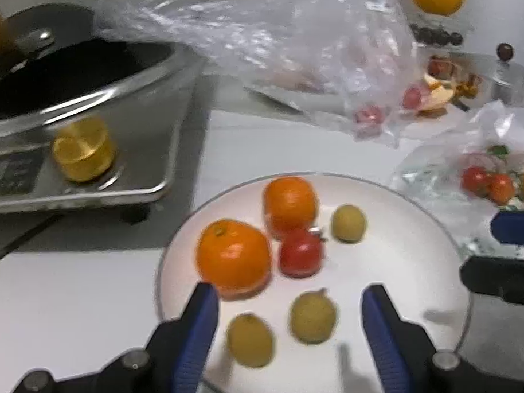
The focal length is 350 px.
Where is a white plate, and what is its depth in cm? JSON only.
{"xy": [410, 230], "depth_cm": 22.6}
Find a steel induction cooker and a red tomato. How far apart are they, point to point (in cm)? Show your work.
Steel induction cooker: at (43, 162), depth ~ 20.6 cm
Red tomato: at (301, 253), depth ~ 20.2 cm
Difference across the image ~ 19.1 cm
Depth difference = 20.6 - 20.2 = 0.4 cm
Total distance = sqrt(difference across the image**2 + depth difference**2) = sqrt(19.1**2 + 0.4**2) = 19.1 cm
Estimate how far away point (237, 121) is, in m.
0.407
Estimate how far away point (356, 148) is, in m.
0.358
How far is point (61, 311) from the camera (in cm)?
19.3
